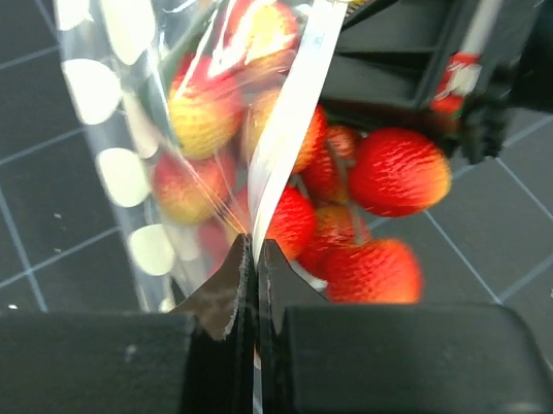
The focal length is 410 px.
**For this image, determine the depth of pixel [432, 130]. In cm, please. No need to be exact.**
The camera is 15 cm from pixel [432, 130].

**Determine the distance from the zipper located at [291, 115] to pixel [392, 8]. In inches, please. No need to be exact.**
roughly 3 in

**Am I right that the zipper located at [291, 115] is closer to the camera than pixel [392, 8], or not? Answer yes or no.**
Yes

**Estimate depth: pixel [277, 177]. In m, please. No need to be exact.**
Somewhere near 0.11 m.

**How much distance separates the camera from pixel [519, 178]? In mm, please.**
The camera is 397 mm from pixel [519, 178].

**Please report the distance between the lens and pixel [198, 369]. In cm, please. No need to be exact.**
Roughly 4 cm from the viewpoint.

